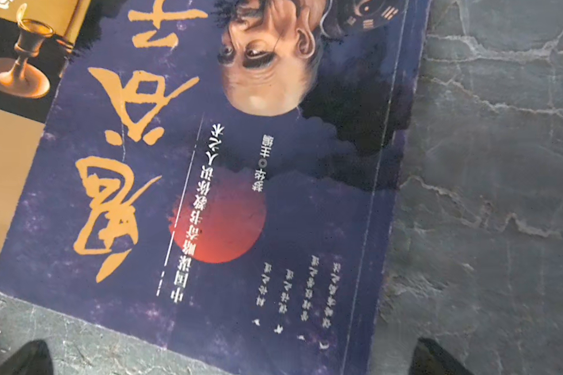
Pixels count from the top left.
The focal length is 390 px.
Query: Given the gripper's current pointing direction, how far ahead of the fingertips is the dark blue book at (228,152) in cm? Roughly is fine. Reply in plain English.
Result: To be level with the dark blue book at (228,152), the gripper must still advance 8cm.
